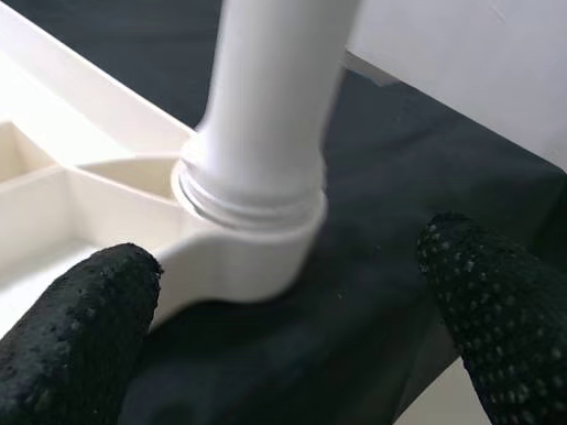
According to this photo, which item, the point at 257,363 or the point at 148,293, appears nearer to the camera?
the point at 148,293

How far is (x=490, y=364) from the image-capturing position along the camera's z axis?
0.245 feet

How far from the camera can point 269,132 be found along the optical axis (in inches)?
5.00

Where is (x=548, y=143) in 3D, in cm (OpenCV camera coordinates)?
(22.9, -6.0, 39.7)

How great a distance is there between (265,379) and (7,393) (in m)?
0.100

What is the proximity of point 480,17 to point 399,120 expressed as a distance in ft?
0.556

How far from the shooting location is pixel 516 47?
0.391 metres

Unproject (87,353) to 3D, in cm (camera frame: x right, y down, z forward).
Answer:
(-2.9, 2.1, 6.5)

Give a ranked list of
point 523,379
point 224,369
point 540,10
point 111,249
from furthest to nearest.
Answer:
point 540,10 > point 224,369 > point 111,249 > point 523,379

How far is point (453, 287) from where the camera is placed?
0.291 feet

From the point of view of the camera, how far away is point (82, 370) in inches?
2.49

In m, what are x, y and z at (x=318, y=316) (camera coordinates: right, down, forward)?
(0.013, 0.040, 0.170)

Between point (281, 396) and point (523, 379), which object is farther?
point (281, 396)

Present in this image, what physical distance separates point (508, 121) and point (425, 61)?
9.7 cm

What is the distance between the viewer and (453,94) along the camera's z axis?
0.437 meters

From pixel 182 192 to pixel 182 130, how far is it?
0.129 feet

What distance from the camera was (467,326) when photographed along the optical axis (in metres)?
0.082

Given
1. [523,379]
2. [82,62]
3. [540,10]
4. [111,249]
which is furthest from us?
[540,10]

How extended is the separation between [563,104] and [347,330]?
0.327 metres

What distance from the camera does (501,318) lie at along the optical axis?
73mm

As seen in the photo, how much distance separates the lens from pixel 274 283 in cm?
15.8

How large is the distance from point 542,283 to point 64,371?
7.6 cm
